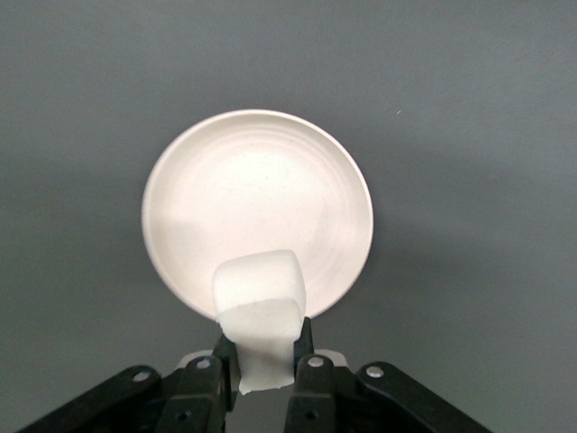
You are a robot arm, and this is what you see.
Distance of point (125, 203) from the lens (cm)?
It's about 33 centimeters away.

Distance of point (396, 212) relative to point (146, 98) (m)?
Just about 0.25 meters.

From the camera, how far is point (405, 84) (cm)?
30 centimeters from the camera.

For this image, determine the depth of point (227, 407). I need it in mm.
The depth is 129 millimeters.

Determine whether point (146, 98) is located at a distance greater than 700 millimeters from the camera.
no

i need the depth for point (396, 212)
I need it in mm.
Around 331 millimeters.

